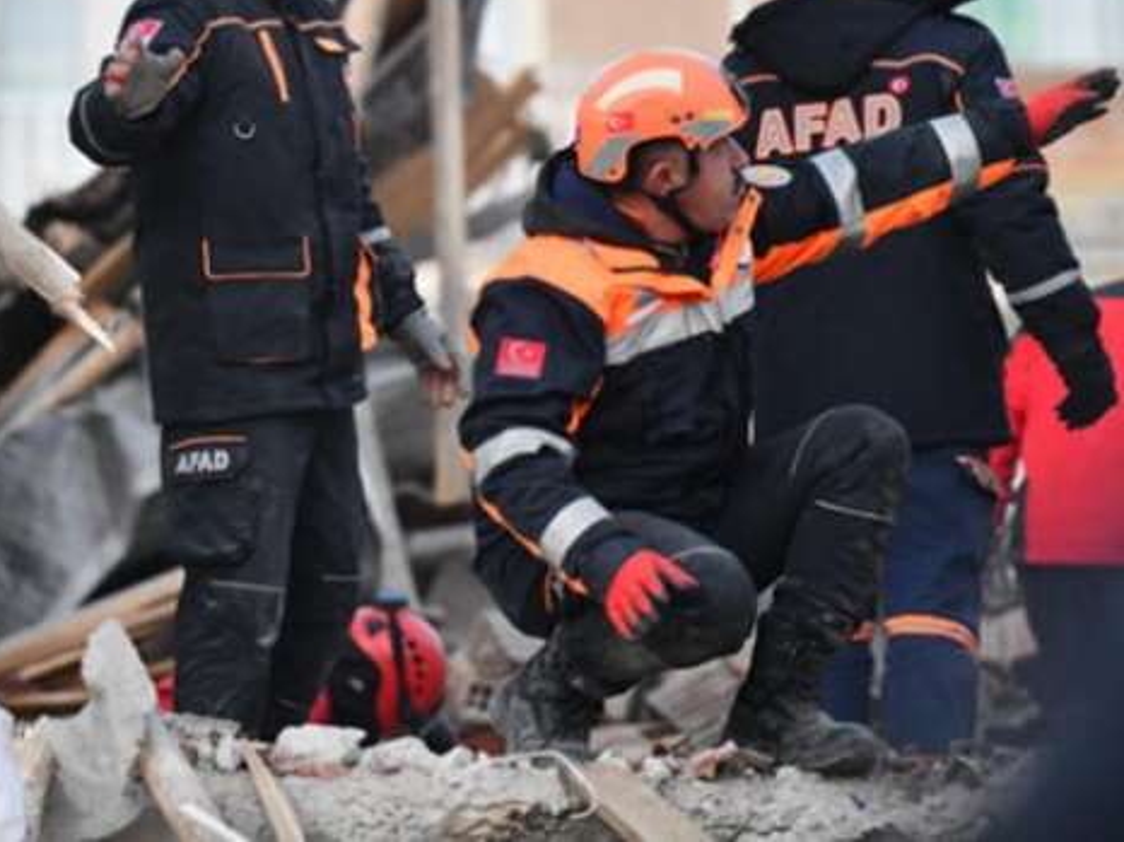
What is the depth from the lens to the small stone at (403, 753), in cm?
1110.5
